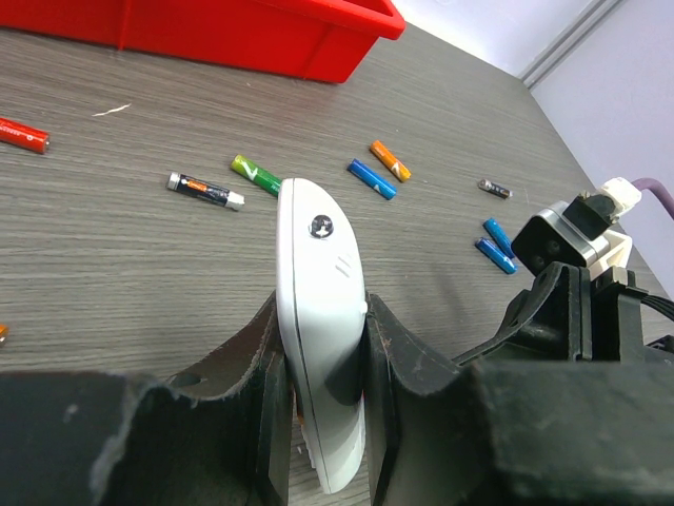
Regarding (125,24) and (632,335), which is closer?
(632,335)

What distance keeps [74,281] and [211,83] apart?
18.0 cm

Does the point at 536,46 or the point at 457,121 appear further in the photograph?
the point at 536,46

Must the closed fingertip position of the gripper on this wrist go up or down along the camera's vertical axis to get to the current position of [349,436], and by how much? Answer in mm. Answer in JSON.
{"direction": "down", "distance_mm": 43}

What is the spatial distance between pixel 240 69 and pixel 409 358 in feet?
0.993

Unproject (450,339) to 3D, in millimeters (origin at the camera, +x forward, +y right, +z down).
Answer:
(284, 77, 58)

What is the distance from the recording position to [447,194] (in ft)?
1.275

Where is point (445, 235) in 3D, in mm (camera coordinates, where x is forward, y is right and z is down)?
(351, 91, -17)

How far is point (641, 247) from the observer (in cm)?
60.4

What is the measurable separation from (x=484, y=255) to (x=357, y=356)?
0.955ft

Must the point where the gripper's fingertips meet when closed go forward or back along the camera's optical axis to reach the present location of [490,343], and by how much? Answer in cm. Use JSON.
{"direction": "forward", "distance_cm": 3.3}

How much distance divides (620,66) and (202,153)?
70.9cm

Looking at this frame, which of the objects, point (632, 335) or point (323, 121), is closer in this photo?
point (632, 335)

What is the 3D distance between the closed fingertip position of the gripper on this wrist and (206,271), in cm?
9.3

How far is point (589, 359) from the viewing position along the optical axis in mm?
179

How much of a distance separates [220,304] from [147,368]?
4.7 cm

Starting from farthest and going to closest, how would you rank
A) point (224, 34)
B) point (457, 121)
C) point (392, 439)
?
1. point (457, 121)
2. point (224, 34)
3. point (392, 439)

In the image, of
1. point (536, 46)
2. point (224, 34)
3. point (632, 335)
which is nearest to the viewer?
point (632, 335)

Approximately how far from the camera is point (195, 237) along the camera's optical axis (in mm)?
222

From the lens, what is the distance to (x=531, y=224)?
24.4 centimetres

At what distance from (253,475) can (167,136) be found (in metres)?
0.225

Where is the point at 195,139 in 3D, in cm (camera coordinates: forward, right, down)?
(25.9, -9.0, -7.3)

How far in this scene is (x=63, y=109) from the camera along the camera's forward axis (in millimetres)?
221

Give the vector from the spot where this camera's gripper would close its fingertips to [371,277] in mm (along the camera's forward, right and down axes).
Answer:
(127, 25, -3)

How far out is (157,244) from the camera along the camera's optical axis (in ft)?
0.684

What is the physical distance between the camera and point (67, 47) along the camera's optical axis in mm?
244

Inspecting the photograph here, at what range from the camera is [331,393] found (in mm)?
107
